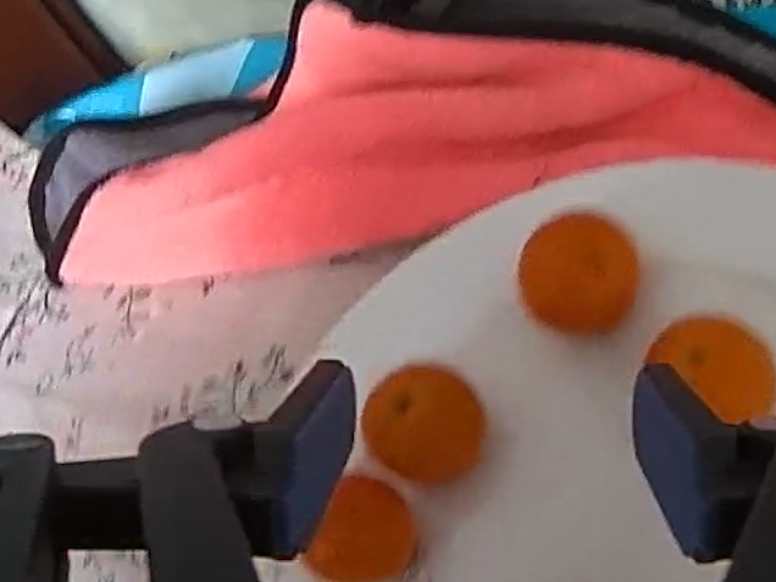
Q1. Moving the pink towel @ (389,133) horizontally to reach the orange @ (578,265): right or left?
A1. right

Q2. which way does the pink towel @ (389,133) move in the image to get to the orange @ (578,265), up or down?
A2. down

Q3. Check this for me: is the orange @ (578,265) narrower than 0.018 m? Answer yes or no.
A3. no

